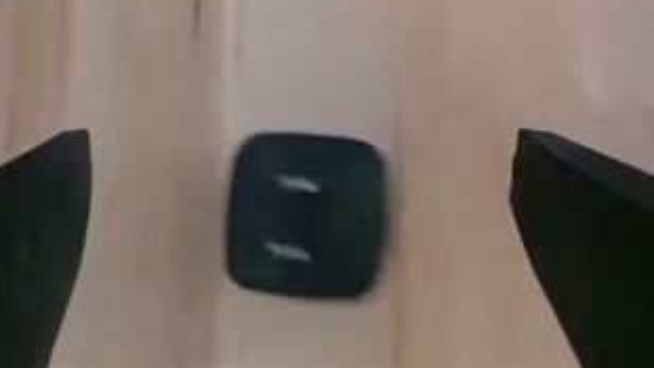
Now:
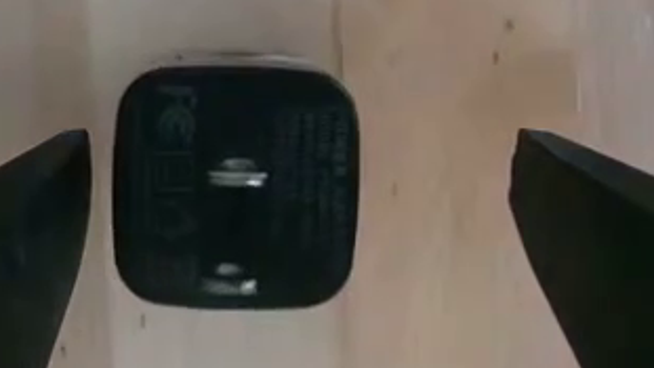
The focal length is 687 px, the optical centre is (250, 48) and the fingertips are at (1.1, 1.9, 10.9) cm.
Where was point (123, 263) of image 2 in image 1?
[231, 263]
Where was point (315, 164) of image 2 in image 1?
[360, 192]
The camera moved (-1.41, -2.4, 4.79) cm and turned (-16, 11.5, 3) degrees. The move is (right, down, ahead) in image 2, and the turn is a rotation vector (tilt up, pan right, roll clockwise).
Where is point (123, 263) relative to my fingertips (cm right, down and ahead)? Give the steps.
Same point in image 1: (231, 263)
Lens distortion: small
Corrected for the turn = (231, 263) rotated by (16, -11.5, -3) degrees = (100, 71)
Shift in y = 71 - 263 = -192 px
Pixels from centre = 71 - 48 = 23 px
Depth = (focal length * move down - pixels from centre * move ahead) / shift = (687 * (-2.4) - 23 * 4.79) / (-192) = (-1648.8 - 110.17) / (-192) = -1758.97 / (-192) = 9.2 cm
Right of the camera = (x - centre x) * depth / focal length = (123 - 250) * 9.2 / 687 = -1.7 cm
Down from the camera = (y - centre y) * depth / focal length = (263 - 48) * 9.2 / 687 = 2.9 cm
From the fingertips = (right, down, depth) - fingertips = (-1.7, 2.9, 9.2) - (1.1, 1.9, 10.9) = (-2.8, 1.0, -1.7) cm
Between the fingers? maybe
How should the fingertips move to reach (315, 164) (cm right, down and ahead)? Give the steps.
Same point in image 1: (360, 192)
Lens distortion: small
Corrected for the turn = (360, 192) rotated by (16, -11.5, -3) degrees = (222, -5)
Shift in y = -5 - 164 = -169 px
Pixels from centre = -5 - 48 = -53 px
Depth = (focal length * move down - pixels from centre * move ahead) / shift = (687 * (-2.4) - (-53) * 4.79) / (-169) = (-1648.8 - (-253.87)) / (-169) = -1394.93 / (-169) = 8.3 cm
Right of the camera = (x - centre x) * depth / focal length = (315 - 250) * 8.3 / 687 = 0.8 cm
Down from the camera = (y - centre y) * depth / focal length = (164 - 48) * 8.3 / 687 = 1.4 cm
From the fingertips = (right, down, depth) - fingertips = (0.8, 1.4, 8.3) - (1.1, 1.9, 10.9) = (-0.3, -0.5, -2.6) cm
Between the fingers? maybe
